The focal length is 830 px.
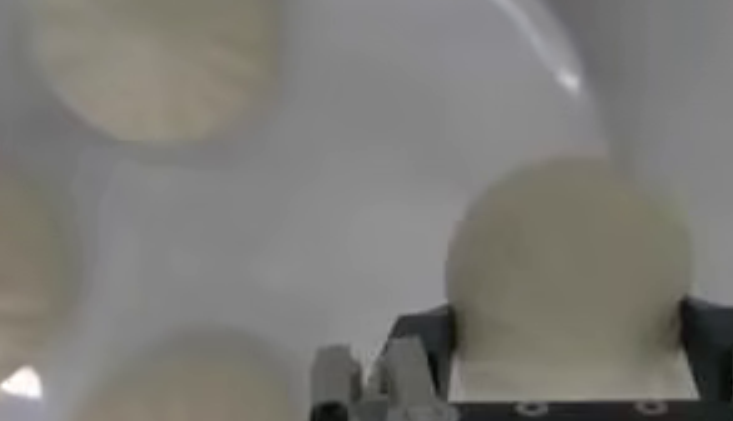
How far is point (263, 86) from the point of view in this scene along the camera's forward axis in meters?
0.299

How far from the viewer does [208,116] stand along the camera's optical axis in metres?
0.298

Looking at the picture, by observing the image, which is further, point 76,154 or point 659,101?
point 659,101

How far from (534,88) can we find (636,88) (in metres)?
0.056

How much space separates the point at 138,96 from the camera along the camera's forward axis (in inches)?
11.58

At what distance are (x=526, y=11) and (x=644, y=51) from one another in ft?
0.216

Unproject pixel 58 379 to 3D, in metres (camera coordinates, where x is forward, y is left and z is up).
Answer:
(0.305, 0.099, -0.055)

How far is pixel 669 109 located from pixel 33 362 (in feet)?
0.824

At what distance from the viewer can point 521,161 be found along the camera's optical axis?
30.7cm

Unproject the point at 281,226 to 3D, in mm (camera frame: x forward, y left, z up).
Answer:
(308, 28, -5)

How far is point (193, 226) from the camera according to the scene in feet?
0.995

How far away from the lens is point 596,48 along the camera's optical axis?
320 millimetres

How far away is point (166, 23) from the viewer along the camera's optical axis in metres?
0.291

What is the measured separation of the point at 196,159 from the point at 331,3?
0.233ft

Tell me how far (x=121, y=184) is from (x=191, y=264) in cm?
3.6

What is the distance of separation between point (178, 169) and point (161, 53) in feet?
0.129

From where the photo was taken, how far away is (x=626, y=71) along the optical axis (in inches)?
12.72

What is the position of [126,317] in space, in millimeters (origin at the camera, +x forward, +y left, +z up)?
(305, 79, -35)

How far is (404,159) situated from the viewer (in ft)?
1.014
